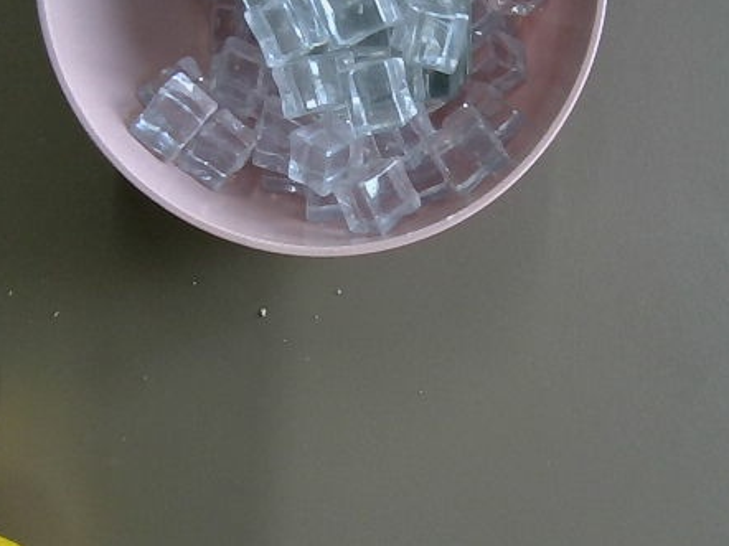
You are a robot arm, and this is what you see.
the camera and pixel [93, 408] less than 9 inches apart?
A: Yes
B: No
B
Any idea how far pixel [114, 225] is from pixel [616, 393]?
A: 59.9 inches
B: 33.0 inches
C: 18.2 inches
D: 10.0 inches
D
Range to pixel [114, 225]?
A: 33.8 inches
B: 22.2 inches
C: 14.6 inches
C
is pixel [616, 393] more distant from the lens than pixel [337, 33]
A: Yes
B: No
A
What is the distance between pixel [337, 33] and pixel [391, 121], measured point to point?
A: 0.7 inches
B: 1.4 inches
B
